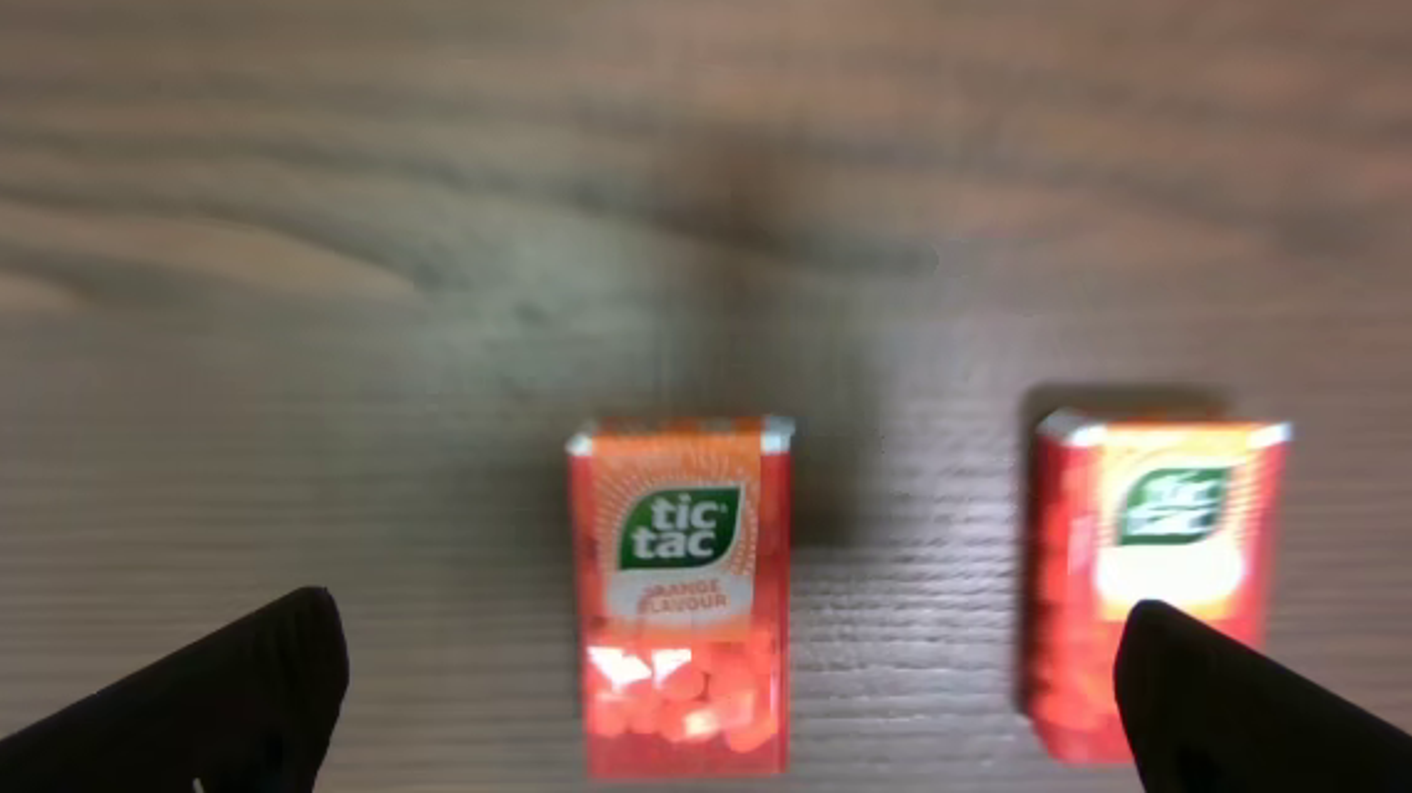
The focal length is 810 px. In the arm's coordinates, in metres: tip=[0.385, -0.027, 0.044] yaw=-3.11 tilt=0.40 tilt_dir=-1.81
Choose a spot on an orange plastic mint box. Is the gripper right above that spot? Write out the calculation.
Orange plastic mint box: pixel (684, 481)
Where the gripper would land: (703, 535)
Error right in the picture ≈ -0.004 m
Error up in the picture ≈ 0.009 m
Picture right, in the arm's axes = (cos(yaw), sin(yaw)) = (cos(-3.11), sin(-3.11)) = (-1.000, -0.032)
Picture up, in the arm's axes = (-sin(yaw), cos(yaw)) = (0.032, -1.000)
Move = error right × picture right + error up × picture up = -0.004 × (-1.000, -0.032) + 0.009 × (0.032, -1.000) = (0.004, -0.009) m
Goal = tip + move = (0.385, -0.027) + (0.004, -0.009) = (0.389, -0.036) m
Distance to move = √(0.004² + (-0.009)²) = 0.010 m
Lined up (within 0.02 m)? 0.010 < 0.02, so yes
